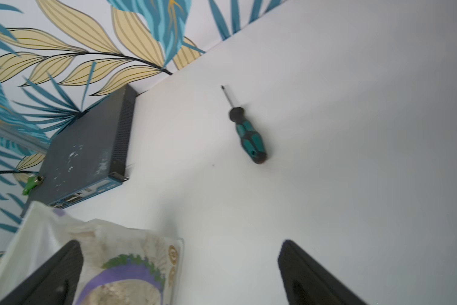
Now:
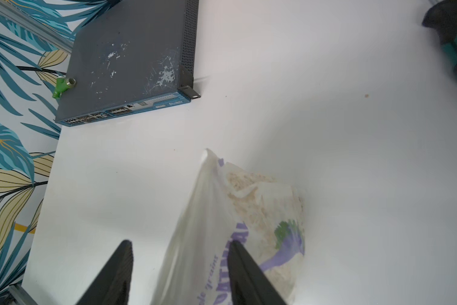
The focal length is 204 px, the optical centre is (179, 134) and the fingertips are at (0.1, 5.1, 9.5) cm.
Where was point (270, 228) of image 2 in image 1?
[106, 257]
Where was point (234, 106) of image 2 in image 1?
[148, 183]
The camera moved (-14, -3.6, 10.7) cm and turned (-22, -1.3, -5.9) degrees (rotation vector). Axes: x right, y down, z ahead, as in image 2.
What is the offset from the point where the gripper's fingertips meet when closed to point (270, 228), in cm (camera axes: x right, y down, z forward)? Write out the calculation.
Match in image 1: (106, 257)
Lens distortion: small
Without the rotation = (106, 257) rotated by (22, 1.3, 5.9) degrees = (113, 160)
Parallax in x = 113 - 270 = -157 px
Pixels from centre = 113 - 179 = -66 px
Depth = (focal length * move right - pixels from centre * move ahead) / parallax = (204 * (-14) - (-66) * 10.7) / (-157) = (-2856 - (-706.2)) / (-157) = -2149.8 / (-157) = 13.7 cm
Right of the camera ~ 6.1 cm
Down from the camera ~ 5.9 cm
From the fingertips = (right, down, depth) - fingertips = (6.1, 5.9, 13.7) - (0.1, 5.1, 9.5) = (6.0, 0.8, 4.2) cm
Is that point where the fingertips would close? no
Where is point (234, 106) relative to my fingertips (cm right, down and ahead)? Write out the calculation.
Match in image 1: (148, 183)
Lens distortion: small
Without the rotation = (148, 183) rotated by (22, 1.3, 5.9) degrees = (152, 100)
Parallax in x = 152 - 234 = -82 px
Pixels from centre = 152 - 179 = -27 px
Depth = (focal length * move right - pixels from centre * move ahead) / parallax = (204 * (-14) - (-27) * 10.7) / (-82) = (-2856 - (-288.9)) / (-82) = -2567.1 / (-82) = 31.3 cm
Right of the camera ~ 8.5 cm
Down from the camera ~ -3.9 cm
From the fingertips = (right, down, depth) - fingertips = (8.5, -3.9, 31.3) - (0.1, 5.1, 9.5) = (8.4, -9.0, 21.8) cm
Is that point where the fingertips would close? no
